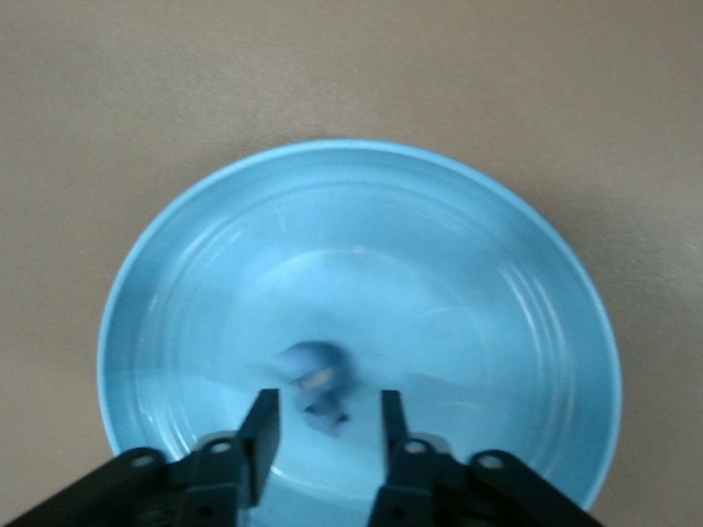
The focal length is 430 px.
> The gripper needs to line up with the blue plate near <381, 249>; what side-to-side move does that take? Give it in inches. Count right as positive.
0.8
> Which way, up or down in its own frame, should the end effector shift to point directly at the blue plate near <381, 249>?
up
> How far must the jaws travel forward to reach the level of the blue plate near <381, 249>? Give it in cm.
0.6
